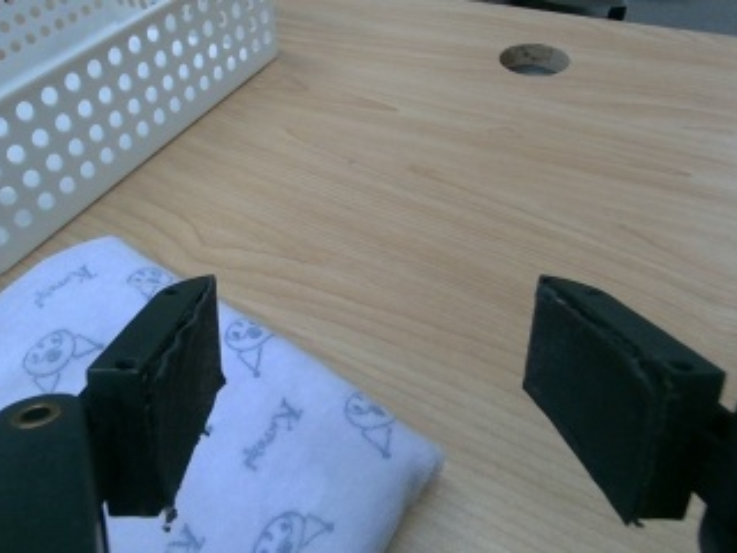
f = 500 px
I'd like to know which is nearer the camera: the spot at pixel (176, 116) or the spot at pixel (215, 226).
spot at pixel (215, 226)
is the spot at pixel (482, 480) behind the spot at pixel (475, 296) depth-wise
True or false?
False
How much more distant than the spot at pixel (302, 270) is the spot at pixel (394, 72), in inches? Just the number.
4.9
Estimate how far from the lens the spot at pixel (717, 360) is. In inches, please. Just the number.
8.3
